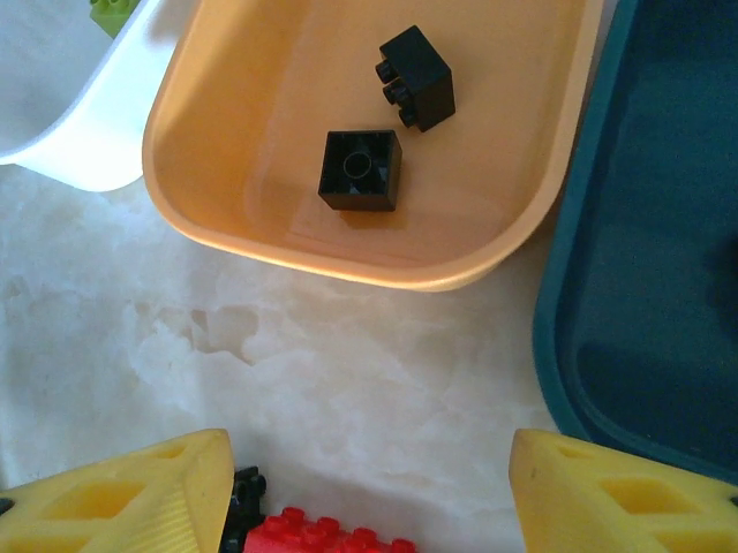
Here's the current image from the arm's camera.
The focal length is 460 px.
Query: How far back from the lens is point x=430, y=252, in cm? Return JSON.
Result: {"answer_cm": 20.7}
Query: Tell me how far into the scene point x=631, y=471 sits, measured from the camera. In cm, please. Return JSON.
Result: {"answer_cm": 7.1}
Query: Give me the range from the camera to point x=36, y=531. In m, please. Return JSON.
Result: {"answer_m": 0.057}
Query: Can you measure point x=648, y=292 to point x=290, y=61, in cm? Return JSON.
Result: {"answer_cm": 21.2}
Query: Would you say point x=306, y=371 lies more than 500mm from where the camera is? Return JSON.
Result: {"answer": false}
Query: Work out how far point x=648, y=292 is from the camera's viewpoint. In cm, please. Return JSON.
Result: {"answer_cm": 18.1}
